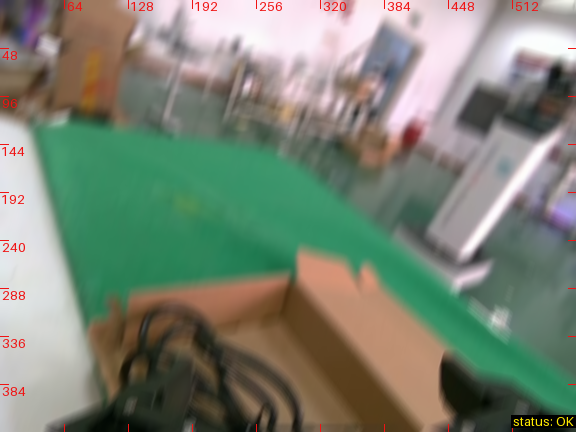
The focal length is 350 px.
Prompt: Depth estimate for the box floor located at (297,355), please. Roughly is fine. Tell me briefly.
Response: Depth: 36 centimeters.

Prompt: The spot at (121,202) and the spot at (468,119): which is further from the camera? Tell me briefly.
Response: Probably the spot at (468,119).

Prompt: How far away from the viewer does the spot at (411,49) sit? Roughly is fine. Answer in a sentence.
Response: It's about 543 centimeters away.

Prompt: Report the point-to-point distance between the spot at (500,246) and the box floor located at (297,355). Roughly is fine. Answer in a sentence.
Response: It's about 385 centimeters.

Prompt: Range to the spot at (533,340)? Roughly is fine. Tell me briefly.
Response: Depth: 218 centimeters.

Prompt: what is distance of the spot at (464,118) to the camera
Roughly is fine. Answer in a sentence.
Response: It's about 565 centimeters away.

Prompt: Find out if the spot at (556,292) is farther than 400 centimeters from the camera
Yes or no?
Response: no

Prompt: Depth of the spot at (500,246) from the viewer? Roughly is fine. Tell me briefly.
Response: About 356 centimeters from the camera.

